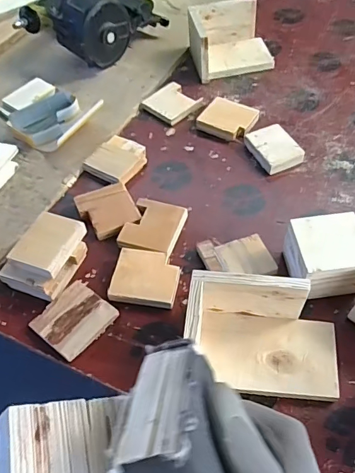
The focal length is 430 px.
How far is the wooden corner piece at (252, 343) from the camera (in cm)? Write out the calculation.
Endpoints: (183, 335), (335, 335)
Real span ≈ 18.4 cm
Span in the image = 335 - 183 = 152 px
Depth = focal length * real span / span in the image = 430 * 18.4 / 152 = 52.1 cm
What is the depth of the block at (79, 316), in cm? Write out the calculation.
Endpoints: (48, 345), (99, 296)
Real span ≈ 9.6 cm
Span in the image = sqrt((99 - 48)^2 + (345 - 296)^2) = 71 px
Depth = focal length * real span / span in the image = 430 * 9.6 / 71 = 58.1 cm
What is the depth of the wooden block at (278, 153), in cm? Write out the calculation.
Endpoints: (258, 129), (290, 168)
Real span ≈ 8.8 cm
Span in the image = sqrt((290 - 258)^2 + (168 - 129)^2) = 50 px
Depth = focal length * real span / span in the image = 430 * 8.8 / 50 = 75.7 cm
